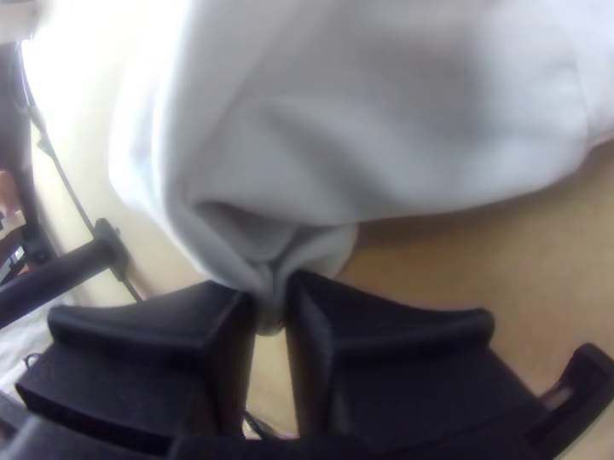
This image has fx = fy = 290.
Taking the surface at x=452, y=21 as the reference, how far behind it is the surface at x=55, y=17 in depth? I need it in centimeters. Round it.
8 cm
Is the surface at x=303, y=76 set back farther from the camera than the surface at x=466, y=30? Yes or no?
yes
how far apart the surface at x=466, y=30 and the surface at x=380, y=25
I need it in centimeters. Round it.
3 cm
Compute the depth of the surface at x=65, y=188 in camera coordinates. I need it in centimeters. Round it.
24 cm
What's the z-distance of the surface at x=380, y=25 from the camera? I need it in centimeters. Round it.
7 cm
